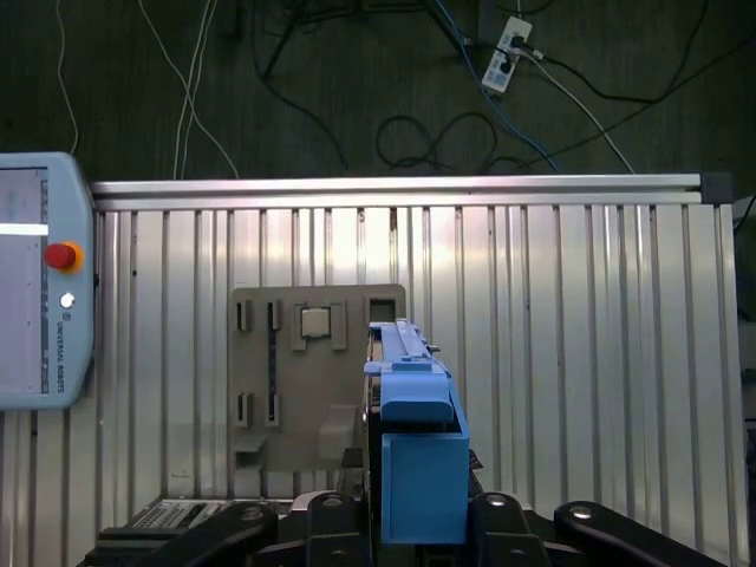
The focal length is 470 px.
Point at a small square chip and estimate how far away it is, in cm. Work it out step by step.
Location: (315, 325)
Edges: (315, 307), (315, 337)
Size in pixels = 337 - 307 = 30 px
Physical size ≈ 3.4 cm
Distance from the camera = focal length · physical size / size in pixels = 470 · 3.4 / 30 = 53.3 cm
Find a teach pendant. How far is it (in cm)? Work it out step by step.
Location: (41, 285)
Edges: (48, 152), (48, 409)
Size in pixels = 409 - 152 = 257 px
Physical size ≈ 29.5 cm
Distance from the camera = focal length · physical size / size in pixels = 470 · 29.5 / 257 = 53.9 cm
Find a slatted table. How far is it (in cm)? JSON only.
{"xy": [567, 356], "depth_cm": 56.6}
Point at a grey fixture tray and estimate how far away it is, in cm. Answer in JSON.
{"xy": [310, 378], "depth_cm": 55.5}
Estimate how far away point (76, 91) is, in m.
1.46
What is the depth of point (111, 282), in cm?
57.1
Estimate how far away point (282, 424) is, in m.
0.55
